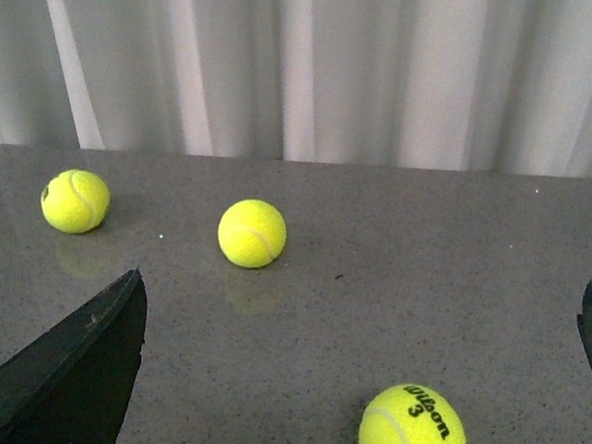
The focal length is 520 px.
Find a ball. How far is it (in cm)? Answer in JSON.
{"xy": [411, 436], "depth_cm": 31.0}
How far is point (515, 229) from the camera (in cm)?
59.8
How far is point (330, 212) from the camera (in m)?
0.618
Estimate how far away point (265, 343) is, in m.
0.445
